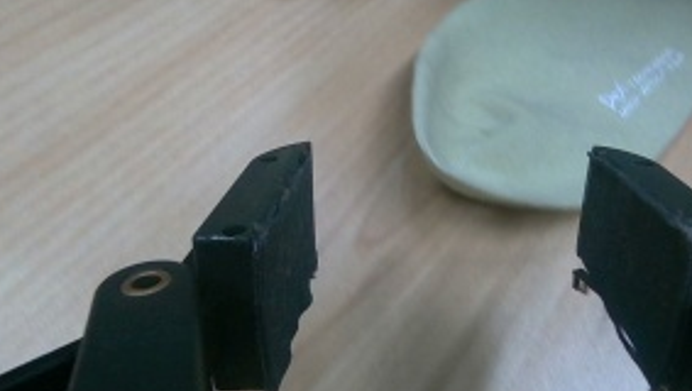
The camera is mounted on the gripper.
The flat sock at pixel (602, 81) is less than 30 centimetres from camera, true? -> Yes
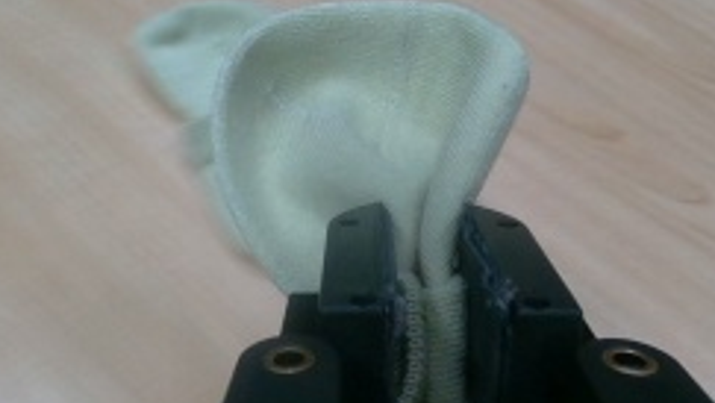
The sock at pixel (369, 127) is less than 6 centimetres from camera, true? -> No
